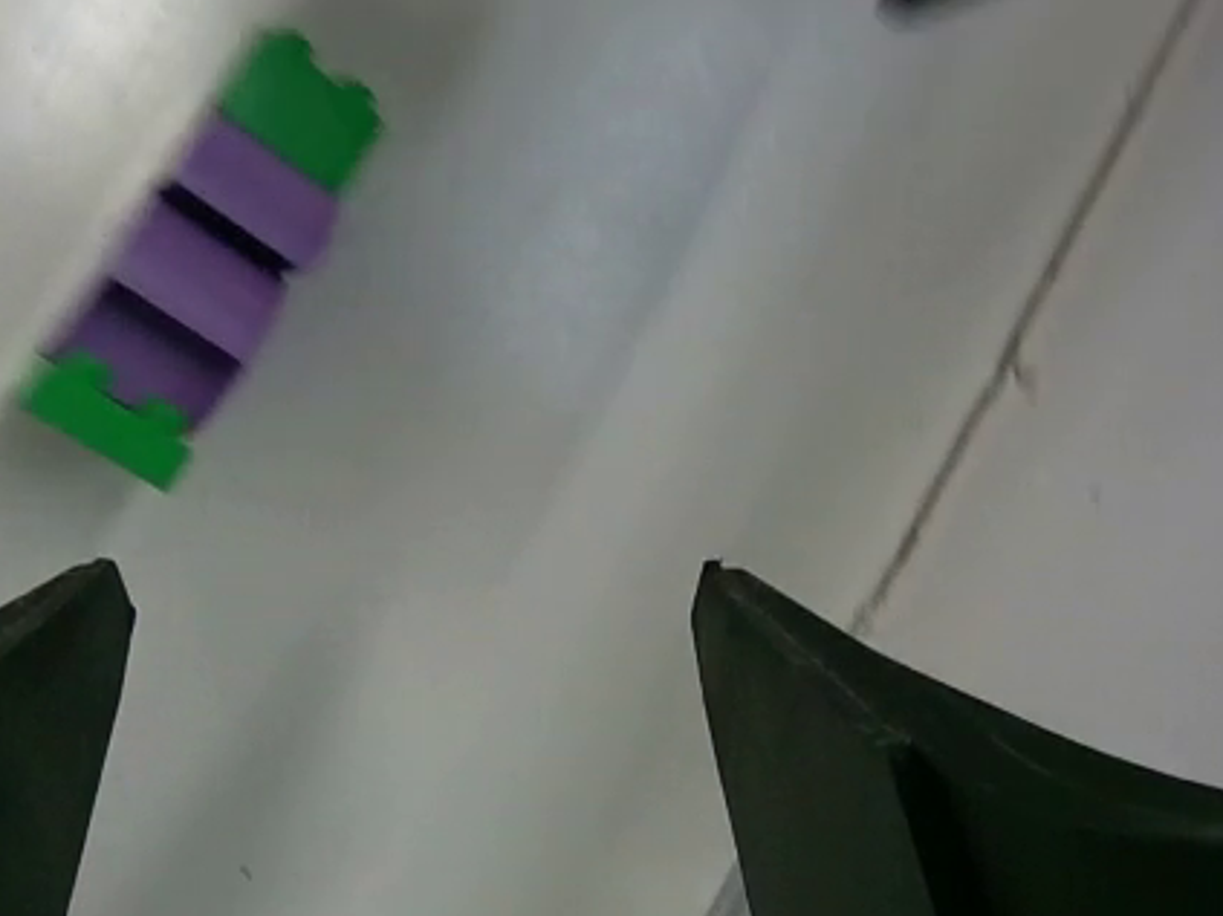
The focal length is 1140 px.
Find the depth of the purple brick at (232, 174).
The purple brick at (232, 174) sits about 21.5 cm away.

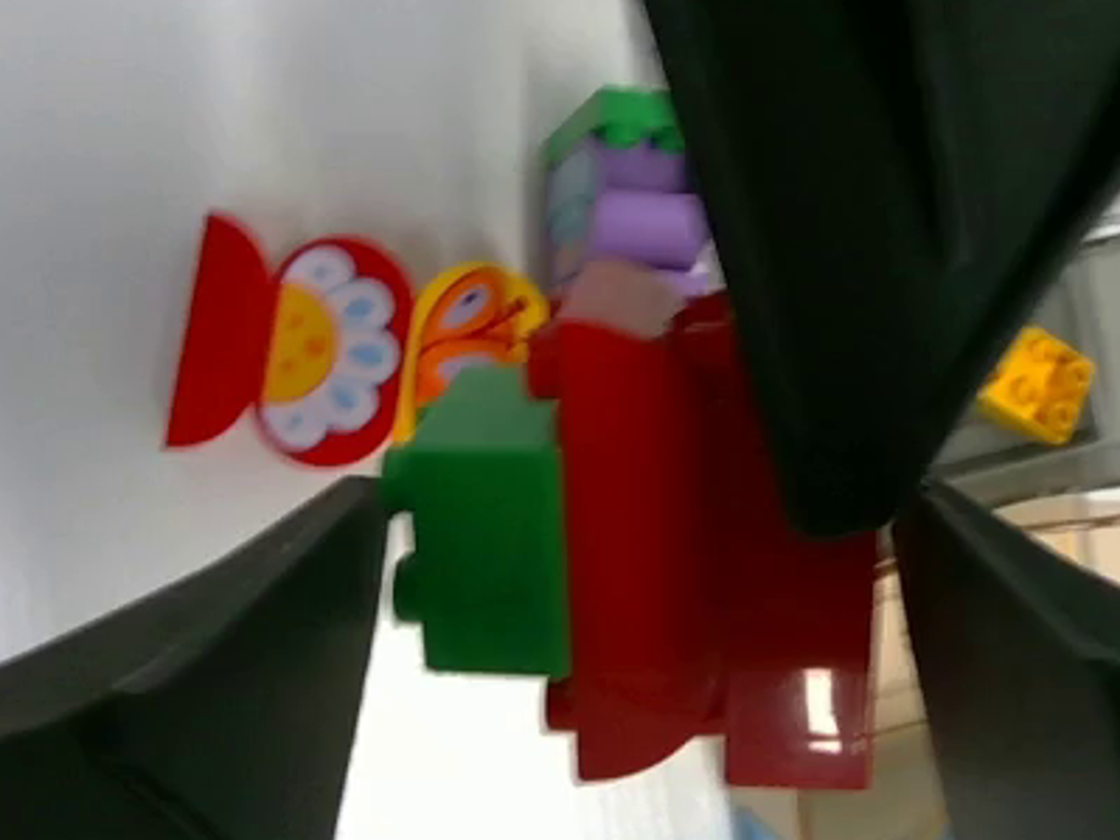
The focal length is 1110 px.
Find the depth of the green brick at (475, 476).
The green brick at (475, 476) sits about 13.1 cm away.

